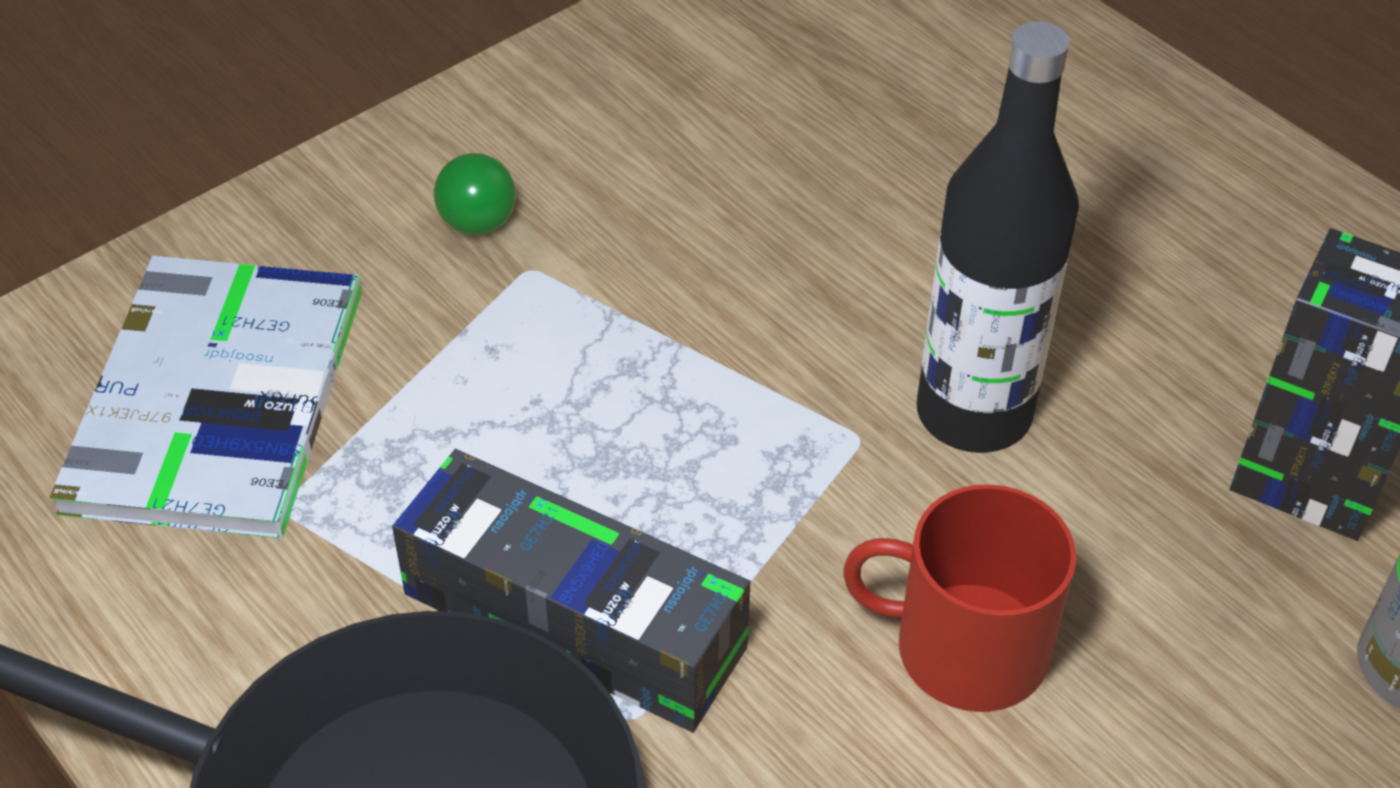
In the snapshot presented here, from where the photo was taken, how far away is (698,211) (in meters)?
1.369

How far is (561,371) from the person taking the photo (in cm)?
126.9

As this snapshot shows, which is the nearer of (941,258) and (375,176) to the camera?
(941,258)

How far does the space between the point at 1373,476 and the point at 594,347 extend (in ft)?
1.623

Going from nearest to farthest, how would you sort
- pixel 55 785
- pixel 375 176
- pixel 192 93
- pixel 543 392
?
1. pixel 543 392
2. pixel 375 176
3. pixel 55 785
4. pixel 192 93

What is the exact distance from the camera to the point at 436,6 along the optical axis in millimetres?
2633

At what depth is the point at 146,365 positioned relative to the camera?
124.7 centimetres

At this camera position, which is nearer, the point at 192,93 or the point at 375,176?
the point at 375,176

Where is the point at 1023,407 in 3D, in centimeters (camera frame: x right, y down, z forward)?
(20.2, 0.8, 120.6)

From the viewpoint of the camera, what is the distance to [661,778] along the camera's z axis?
3.523 ft

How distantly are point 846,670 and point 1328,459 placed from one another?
12.36 inches

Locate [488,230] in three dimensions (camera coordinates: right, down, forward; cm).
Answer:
(-14.6, -11.2, 133.1)

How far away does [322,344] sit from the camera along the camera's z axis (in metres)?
1.260

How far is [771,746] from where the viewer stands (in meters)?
1.087

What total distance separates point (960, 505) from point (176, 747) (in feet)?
1.474

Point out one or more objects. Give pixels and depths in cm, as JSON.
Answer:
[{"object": "box", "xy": [1331, 393], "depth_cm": 111.2}, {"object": "mug", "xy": [984, 570], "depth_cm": 114.3}]

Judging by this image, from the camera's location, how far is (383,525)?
1.186m

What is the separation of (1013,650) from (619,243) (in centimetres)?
44.3
